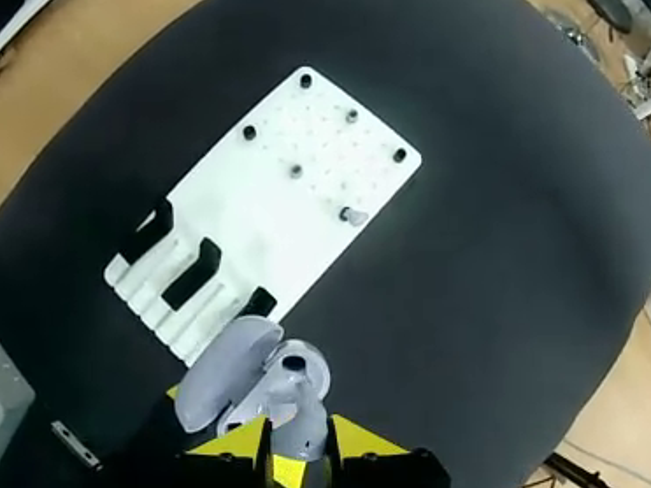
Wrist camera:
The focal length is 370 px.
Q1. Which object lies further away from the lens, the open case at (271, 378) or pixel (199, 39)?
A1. Pixel (199, 39)

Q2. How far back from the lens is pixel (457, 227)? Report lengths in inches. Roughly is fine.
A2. 14 inches

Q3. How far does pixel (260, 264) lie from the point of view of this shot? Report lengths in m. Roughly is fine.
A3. 0.33 meters

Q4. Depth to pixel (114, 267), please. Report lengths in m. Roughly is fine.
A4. 0.32 meters

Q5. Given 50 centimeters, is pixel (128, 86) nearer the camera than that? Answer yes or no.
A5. Yes

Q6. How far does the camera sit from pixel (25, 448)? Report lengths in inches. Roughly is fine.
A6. 11 inches

